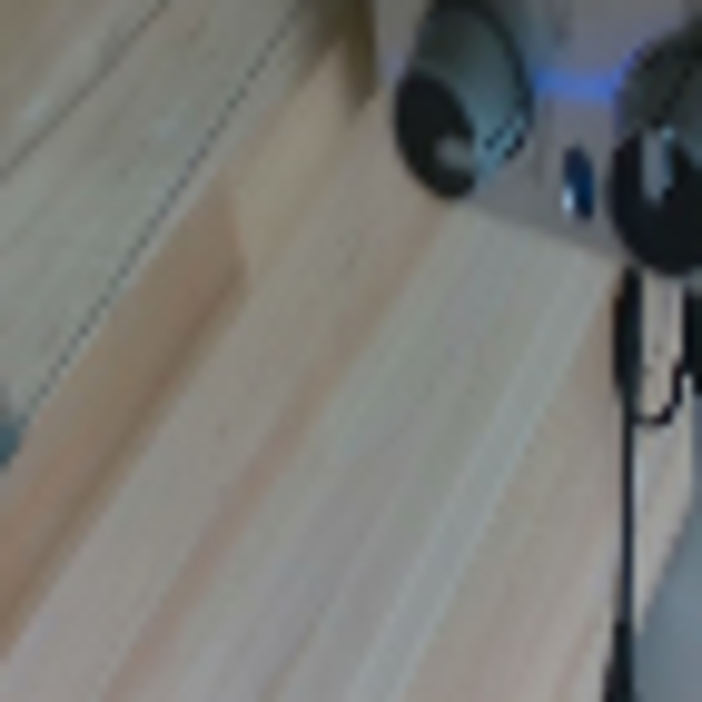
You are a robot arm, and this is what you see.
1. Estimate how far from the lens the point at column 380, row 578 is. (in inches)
18.6 inches.
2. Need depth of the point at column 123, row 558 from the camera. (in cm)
34.7 centimeters.
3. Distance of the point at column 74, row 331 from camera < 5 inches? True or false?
False.
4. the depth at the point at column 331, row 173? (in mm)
394 millimeters.
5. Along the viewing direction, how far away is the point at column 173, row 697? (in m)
0.377 meters.
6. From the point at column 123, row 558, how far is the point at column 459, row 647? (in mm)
228 millimeters.
